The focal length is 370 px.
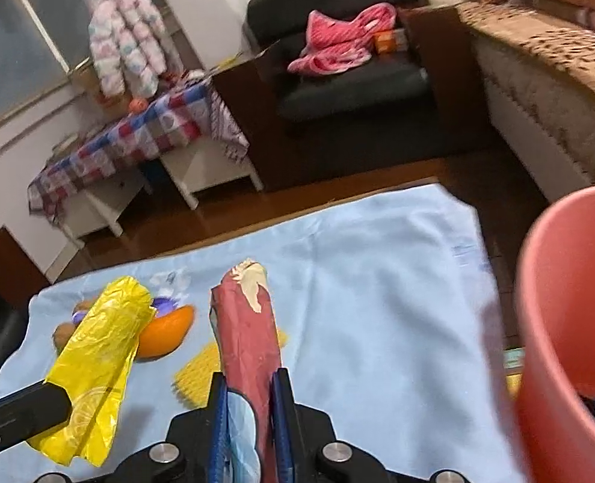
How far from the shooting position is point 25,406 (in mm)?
108

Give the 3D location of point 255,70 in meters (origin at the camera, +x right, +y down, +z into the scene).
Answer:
(-0.131, -0.607, 1.208)

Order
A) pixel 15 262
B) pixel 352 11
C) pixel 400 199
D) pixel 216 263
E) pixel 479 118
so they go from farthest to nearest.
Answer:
pixel 352 11 → pixel 479 118 → pixel 15 262 → pixel 216 263 → pixel 400 199

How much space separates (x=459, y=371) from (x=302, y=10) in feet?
5.611

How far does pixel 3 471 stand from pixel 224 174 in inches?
57.78

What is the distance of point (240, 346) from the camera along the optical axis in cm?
11.5

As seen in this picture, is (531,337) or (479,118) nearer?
(531,337)

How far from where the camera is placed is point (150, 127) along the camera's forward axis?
4.643 ft

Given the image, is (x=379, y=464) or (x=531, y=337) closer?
(x=379, y=464)

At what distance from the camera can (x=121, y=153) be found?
1511 mm

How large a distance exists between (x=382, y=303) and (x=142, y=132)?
1465 millimetres

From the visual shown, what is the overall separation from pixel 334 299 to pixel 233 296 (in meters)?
0.158

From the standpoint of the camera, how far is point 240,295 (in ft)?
0.419

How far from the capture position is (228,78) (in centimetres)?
123.9

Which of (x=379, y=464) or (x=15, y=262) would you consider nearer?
(x=379, y=464)

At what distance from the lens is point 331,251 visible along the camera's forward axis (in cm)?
31.0

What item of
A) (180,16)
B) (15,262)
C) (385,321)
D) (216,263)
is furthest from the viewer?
(180,16)

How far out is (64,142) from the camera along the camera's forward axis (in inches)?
73.55

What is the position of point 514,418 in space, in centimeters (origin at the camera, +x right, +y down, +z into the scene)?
(11.8, 8.7, 15.5)

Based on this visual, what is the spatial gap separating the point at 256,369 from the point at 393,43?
5.056ft

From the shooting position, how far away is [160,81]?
163.7cm

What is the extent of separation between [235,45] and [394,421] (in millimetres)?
1956

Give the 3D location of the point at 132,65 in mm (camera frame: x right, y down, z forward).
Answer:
(-726, -840, 1458)
